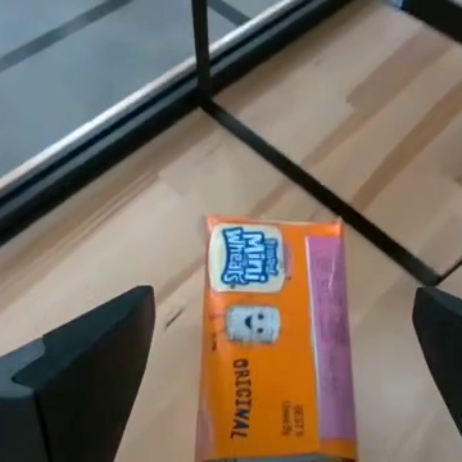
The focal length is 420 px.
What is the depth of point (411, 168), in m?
0.289
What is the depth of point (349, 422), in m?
0.098
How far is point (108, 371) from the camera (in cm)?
8.0
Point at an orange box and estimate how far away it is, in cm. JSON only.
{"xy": [276, 410], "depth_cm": 9.6}
